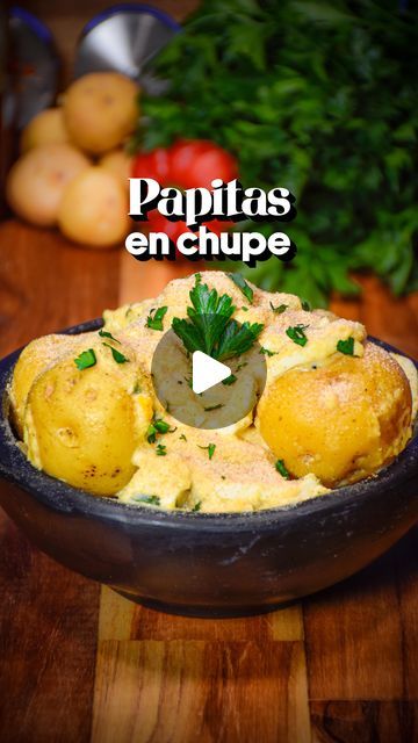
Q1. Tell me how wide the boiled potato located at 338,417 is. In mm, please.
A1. Approximately 63 millimetres.

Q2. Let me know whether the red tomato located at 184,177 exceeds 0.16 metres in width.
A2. No

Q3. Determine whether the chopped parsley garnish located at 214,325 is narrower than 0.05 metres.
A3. Yes

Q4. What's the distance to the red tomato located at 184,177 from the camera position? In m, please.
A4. 1.176 metres from the camera.

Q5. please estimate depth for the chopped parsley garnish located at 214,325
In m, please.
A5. I'd estimate 0.706 metres.

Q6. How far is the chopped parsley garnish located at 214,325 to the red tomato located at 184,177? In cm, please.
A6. Best guess: 48.5 centimetres.

